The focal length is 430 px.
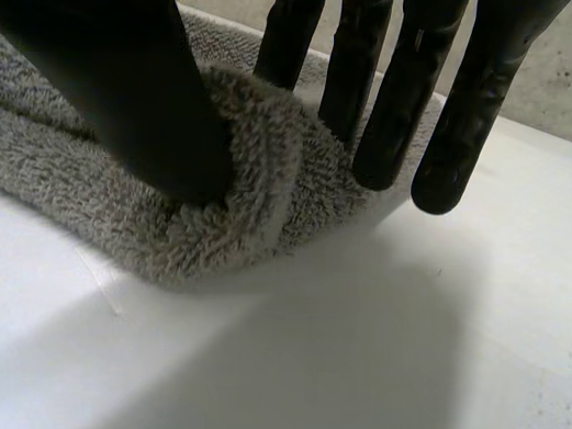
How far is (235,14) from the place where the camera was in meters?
0.801

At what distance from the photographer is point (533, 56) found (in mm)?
558

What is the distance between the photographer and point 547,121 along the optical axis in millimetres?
572

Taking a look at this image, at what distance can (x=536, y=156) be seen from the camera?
0.454 meters

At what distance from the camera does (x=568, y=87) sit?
21.57 inches

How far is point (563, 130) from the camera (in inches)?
22.19

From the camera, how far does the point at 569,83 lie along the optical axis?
546 mm
